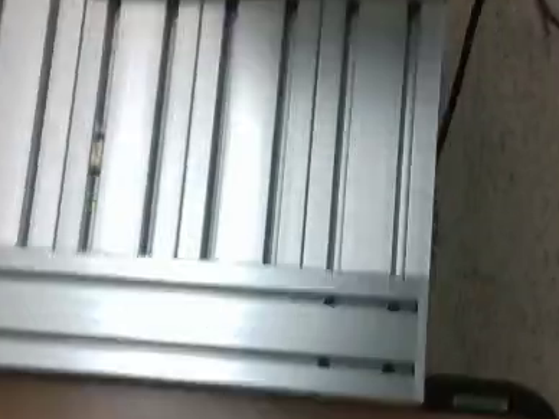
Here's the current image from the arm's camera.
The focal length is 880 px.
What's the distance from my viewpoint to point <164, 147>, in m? Roughly 0.437 metres.
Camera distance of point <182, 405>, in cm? Roughly 45.4 centimetres from the viewpoint.
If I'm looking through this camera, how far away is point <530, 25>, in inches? Estimated at 50.6 inches.
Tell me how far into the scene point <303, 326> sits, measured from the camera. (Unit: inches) Estimated at 16.2 inches.
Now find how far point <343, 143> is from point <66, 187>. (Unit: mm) Somewhere around 138 millimetres.
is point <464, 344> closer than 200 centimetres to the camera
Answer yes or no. yes
